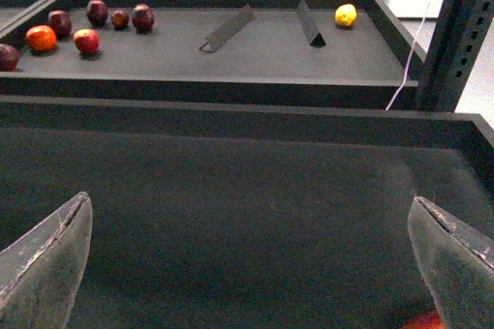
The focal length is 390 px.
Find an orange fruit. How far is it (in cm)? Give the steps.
Location: (41, 38)
Opposite edges: (25, 38), (55, 38)
Size in pixels = 55 - 25 = 30 px
True size: about 8.5 cm
Distance from the camera = focal length * true size / size in pixels = 390 * 8.5 / 30 = 110.5 cm
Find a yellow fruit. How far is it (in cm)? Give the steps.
Location: (346, 14)
Opposite edges: (345, 4), (345, 28)
Size in pixels = 28 - 4 = 24 px
True size: about 8.3 cm
Distance from the camera = focal length * true size / size in pixels = 390 * 8.3 / 24 = 134.9 cm
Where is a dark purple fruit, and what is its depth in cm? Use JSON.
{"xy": [2, 57], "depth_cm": 102.0}
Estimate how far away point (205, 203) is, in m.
0.637
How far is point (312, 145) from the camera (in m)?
0.758
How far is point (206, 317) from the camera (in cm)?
47.5
